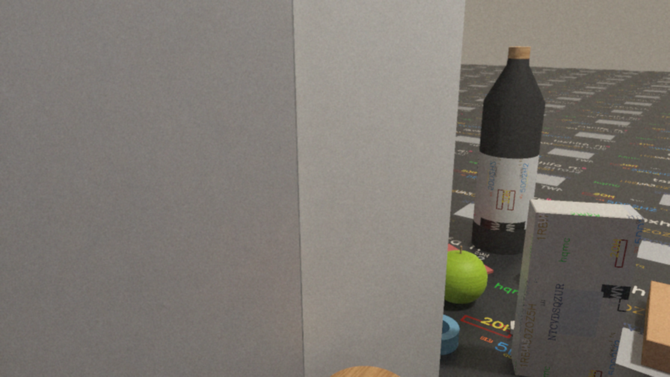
Operator: Depth of the bottle at pixel x=508, y=157 from the viewer? [cm] Reply in plain English.
Robot: 71.6 centimetres.
Operator: From where this photo was taken, how far away is the box at pixel x=574, y=288? [cm] Reply in plain English.
Robot: 45.7 centimetres from the camera.
Operator: How far off is point x=103, y=305 from whoever took this picture? [cm] Reply in plain English.
Robot: It's roughly 29.5 centimetres from the lens.
Operator: How far is point x=636, y=175 from me, looking through this camera? [cm] Reply in plain English.
Robot: The camera is 117.0 centimetres from point x=636, y=175.
